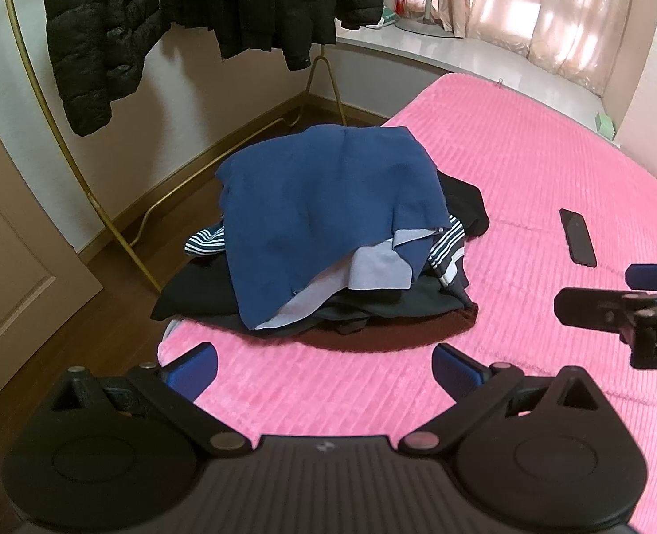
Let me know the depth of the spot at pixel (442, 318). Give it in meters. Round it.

0.46 meters

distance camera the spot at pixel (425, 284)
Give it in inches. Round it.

17 inches

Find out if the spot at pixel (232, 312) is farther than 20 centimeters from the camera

yes

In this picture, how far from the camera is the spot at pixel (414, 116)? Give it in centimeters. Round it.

78 centimeters

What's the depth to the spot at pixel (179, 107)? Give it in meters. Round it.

1.12 meters

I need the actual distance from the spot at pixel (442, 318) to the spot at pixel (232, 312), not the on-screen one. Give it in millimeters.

306 millimeters

